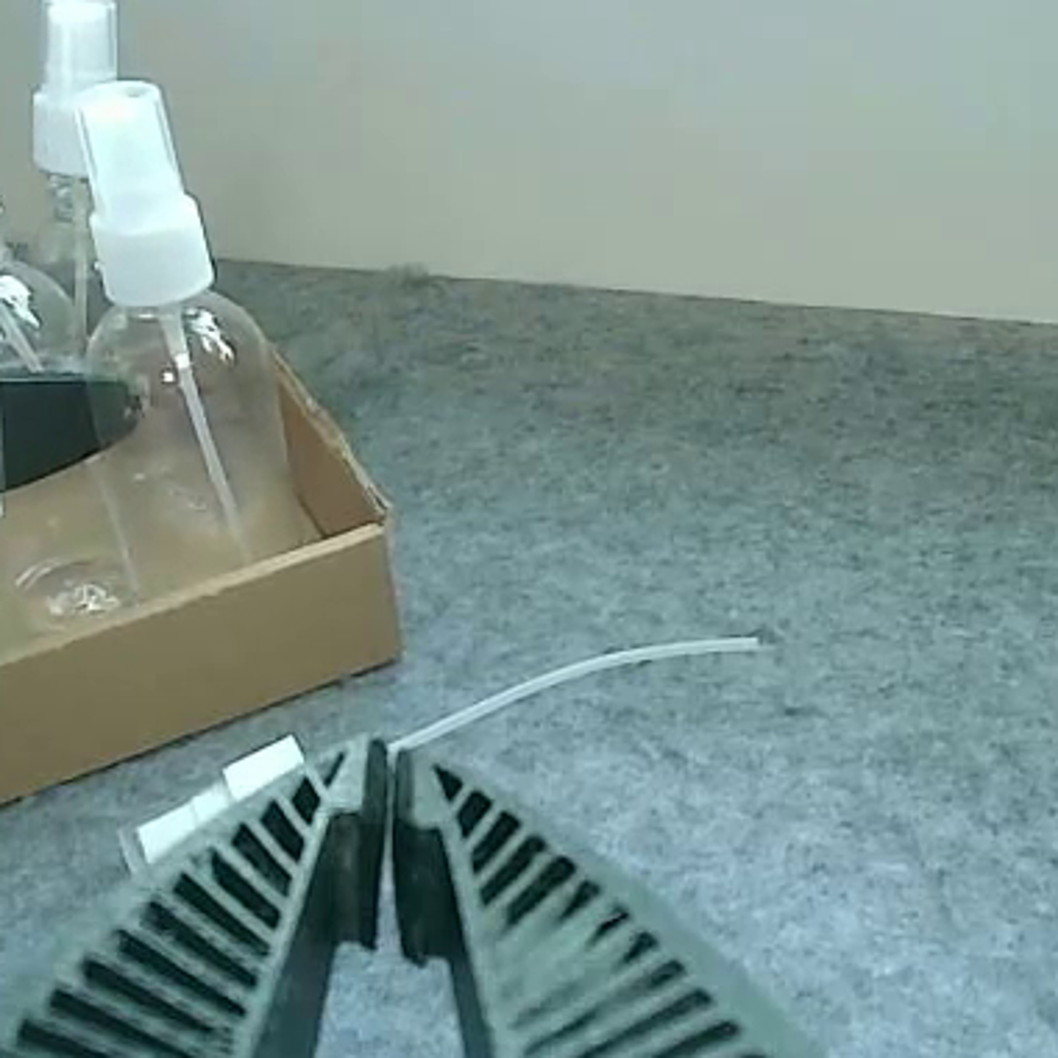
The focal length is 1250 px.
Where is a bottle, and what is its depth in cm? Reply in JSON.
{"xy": [201, 488], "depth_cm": 29.4}
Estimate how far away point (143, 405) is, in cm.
27.6
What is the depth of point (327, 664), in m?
0.309
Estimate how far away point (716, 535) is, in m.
0.350
